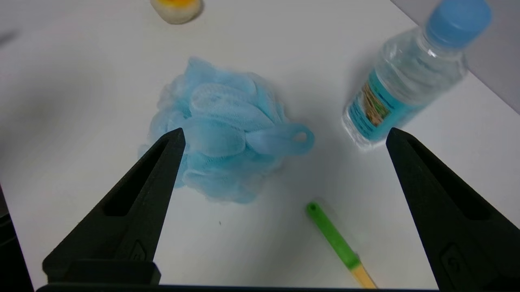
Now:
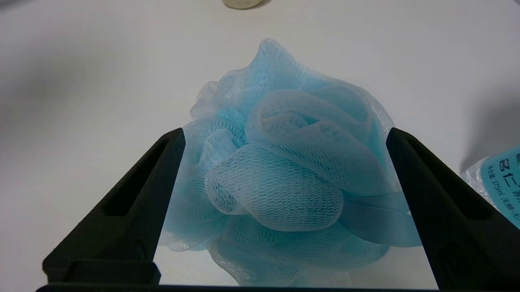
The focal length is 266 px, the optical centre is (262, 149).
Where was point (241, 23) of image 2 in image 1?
[179, 33]
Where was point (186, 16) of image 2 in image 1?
[134, 35]
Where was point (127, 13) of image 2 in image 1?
[86, 40]
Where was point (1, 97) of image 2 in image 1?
[7, 122]
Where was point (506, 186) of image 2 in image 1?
[361, 119]
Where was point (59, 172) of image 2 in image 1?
[68, 166]
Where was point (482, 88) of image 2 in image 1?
[362, 54]
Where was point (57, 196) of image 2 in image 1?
[71, 182]
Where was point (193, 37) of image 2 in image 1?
[143, 51]
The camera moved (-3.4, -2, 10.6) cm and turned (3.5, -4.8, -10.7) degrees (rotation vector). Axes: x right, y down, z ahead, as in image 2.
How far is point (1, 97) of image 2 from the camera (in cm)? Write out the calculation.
In image 1: (7, 122)
Lens distortion: small
Corrected for the turn = (7, 122) rotated by (-3.5, 4.8, 10.7) degrees = (56, 98)
Parallax in x = 56 − 1 = 55 px
Pixels from centre = 56 − 262 = -206 px
Depth = (focal length × move right − pixels from centre × move ahead) ÷ parallax = (266 × (-3.4) − (-206) × 10.6) ÷ 55 = (-904.4 − (-2183.6)) ÷ 55 = 1279.2 ÷ 55 = 23.3 cm
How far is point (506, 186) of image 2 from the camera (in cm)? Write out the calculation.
In image 1: (361, 119)
Lens distortion: small
Corrected for the turn = (361, 119) rotated by (-3.5, 4.8, 10.7) degrees = (389, 156)
Parallax in x = 389 − 506 = -117 px
Pixels from centre = 389 − 262 = 127 px
Depth = (focal length × move right − pixels from centre × move ahead) ÷ parallax = (266 × (-3.4) − 127 × 10.6) ÷ (-117) = (-904.4 − 1346.2) ÷ (-117) = -2250.6 ÷ (-117) = 19.2 cm
